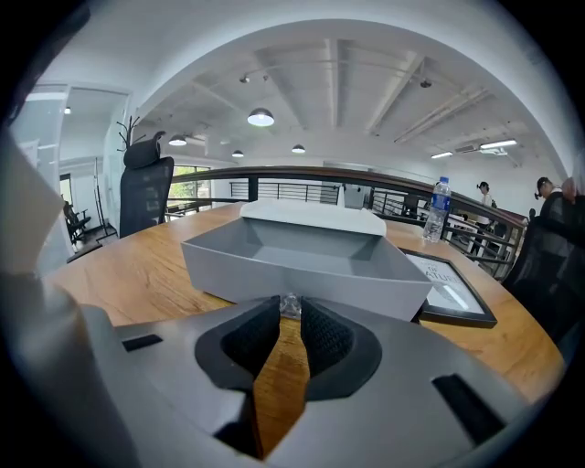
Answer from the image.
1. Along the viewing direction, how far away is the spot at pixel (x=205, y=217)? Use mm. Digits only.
481
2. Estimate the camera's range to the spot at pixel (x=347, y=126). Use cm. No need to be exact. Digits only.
449
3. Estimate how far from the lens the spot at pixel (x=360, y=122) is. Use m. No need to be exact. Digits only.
4.14
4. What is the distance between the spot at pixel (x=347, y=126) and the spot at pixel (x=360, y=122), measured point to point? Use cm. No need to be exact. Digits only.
54
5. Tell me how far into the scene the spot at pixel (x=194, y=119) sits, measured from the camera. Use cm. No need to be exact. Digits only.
341
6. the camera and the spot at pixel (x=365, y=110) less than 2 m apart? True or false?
false
